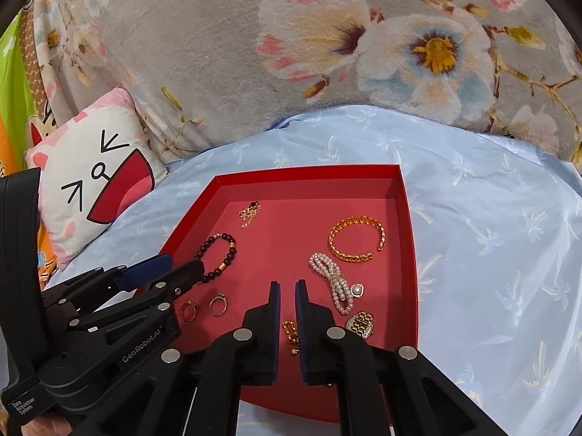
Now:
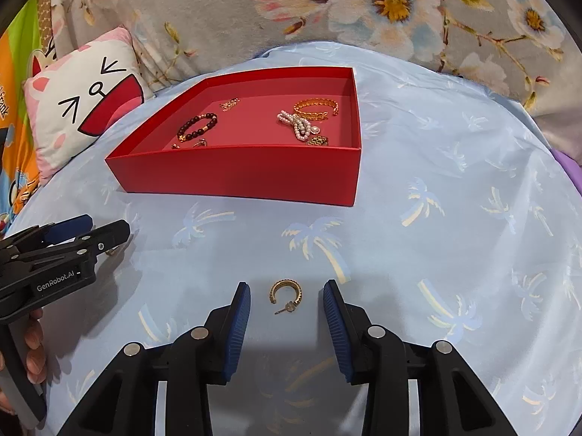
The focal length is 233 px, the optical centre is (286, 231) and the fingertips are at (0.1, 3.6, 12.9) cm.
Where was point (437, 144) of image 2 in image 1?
[499, 280]
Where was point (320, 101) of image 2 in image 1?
[361, 220]
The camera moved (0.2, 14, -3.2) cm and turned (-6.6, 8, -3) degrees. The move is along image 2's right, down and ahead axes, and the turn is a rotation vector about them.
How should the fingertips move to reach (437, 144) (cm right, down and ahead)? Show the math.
Match in image 1: (499, 280)
Lens distortion: too large to triangulate
Estimated depth ≈ 21.0 cm
Right of the camera ≈ 17.2 cm
Down from the camera ≈ -10.0 cm
Offset = (right, down, depth) - fingertips = (17.2, -10.0, 21.0) - (0.1, 3.6, 12.9) = (17.1, -13.6, 8.1) cm
Between the fingers? no
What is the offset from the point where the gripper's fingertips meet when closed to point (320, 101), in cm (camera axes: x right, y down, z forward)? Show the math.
Match in image 1: (361, 220)
Lens distortion: too large to triangulate
Estimated depth ≈ 28.1 cm
Right of the camera ≈ 4.7 cm
Down from the camera ≈ -17.9 cm
Offset = (right, down, depth) - fingertips = (4.7, -17.9, 28.1) - (0.1, 3.6, 12.9) = (4.6, -21.5, 15.2) cm
Between the fingers? no
